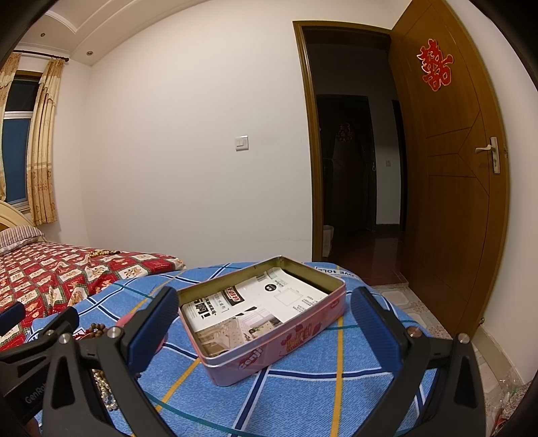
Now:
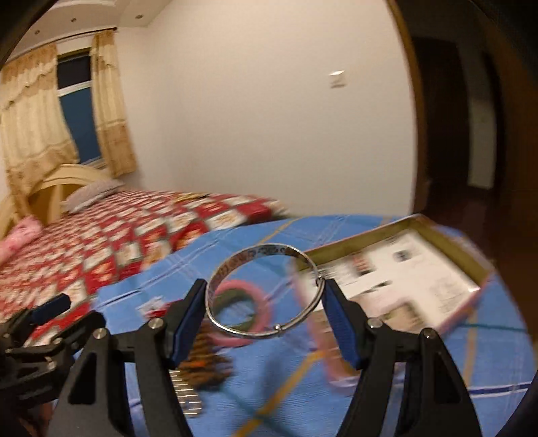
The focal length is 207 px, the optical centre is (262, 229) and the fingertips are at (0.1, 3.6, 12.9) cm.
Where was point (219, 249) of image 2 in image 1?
[127, 293]
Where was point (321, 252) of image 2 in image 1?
[196, 289]
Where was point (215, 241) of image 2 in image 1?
[124, 287]
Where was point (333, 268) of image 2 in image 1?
[209, 301]
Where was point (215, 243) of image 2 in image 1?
[124, 288]
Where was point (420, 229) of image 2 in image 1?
[285, 267]
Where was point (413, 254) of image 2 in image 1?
[279, 285]
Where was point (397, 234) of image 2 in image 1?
[266, 272]
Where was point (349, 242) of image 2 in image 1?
[220, 280]
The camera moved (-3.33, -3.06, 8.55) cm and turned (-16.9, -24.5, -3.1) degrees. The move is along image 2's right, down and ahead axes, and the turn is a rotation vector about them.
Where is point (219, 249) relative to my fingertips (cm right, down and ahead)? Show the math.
Same point in image 1: (127, 293)
Lens distortion: too large to triangulate
Depth ≈ 32.3 cm
Right of the camera ≈ -6.9 cm
Down from the camera ≈ 3.2 cm
From the fingertips = (right, down, depth) - fingertips = (-6.9, 3.2, 32.3) - (0.1, 3.6, 12.9) = (-7.0, -0.4, 19.4) cm
If I closed now, would that point be between the fingertips? no
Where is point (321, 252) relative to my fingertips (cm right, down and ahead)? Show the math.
Same point in image 1: (196, 289)
Lens distortion: too large to triangulate
Depth ≈ 23.2 cm
Right of the camera ≈ 6.8 cm
Down from the camera ≈ 2.6 cm
From the fingertips = (right, down, depth) - fingertips = (6.8, 2.6, 23.2) - (0.1, 3.6, 12.9) = (6.7, -1.0, 10.3) cm
If I closed now, would that point be between the fingertips? no
